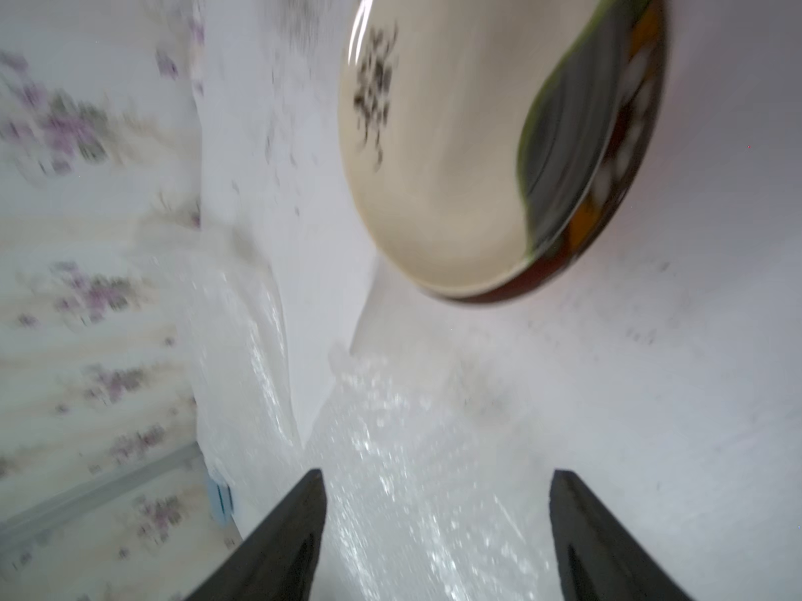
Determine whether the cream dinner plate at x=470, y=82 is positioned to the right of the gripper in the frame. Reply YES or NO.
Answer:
YES
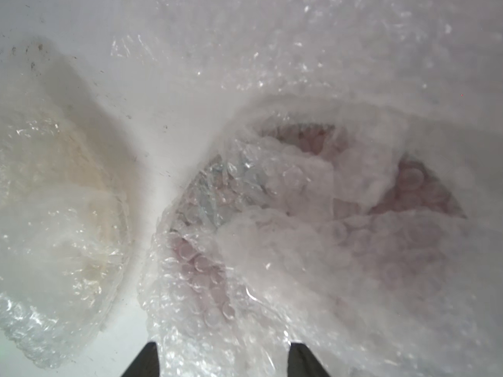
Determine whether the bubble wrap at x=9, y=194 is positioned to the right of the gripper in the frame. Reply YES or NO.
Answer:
NO
